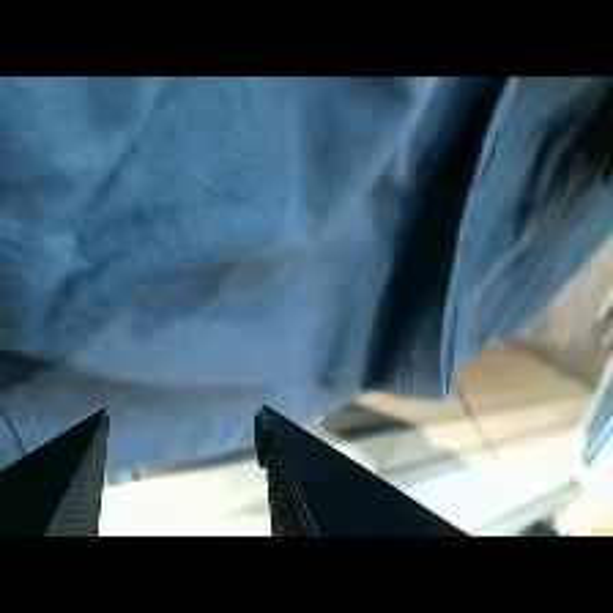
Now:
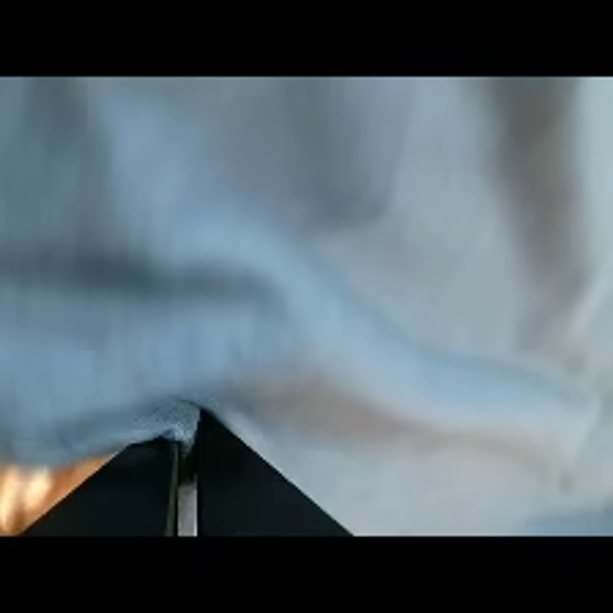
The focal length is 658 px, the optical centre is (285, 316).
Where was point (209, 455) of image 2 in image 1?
on the gripper
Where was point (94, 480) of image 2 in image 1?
on the gripper
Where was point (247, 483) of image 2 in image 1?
on the gripper
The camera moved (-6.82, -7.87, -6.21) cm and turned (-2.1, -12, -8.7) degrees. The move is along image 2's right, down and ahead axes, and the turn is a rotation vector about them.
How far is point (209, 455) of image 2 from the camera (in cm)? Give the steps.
Match in image 1: it moves with the camera, so can't triangulate
Depth by eye ~ 13.0 cm
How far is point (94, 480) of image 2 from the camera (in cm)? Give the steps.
Match in image 1: it moves with the camera, so can't triangulate
Depth by eye ~ 11.5 cm
